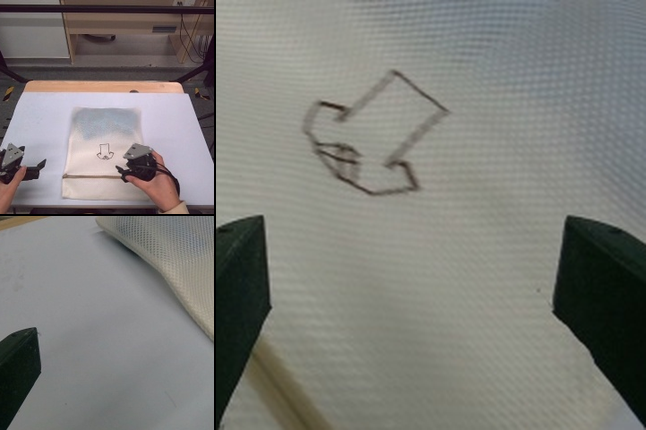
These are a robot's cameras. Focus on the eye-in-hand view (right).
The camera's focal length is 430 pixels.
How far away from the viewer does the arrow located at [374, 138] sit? about 20.0 centimeters
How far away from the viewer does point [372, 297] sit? about 16.7 centimeters
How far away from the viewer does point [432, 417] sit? about 15.4 centimeters
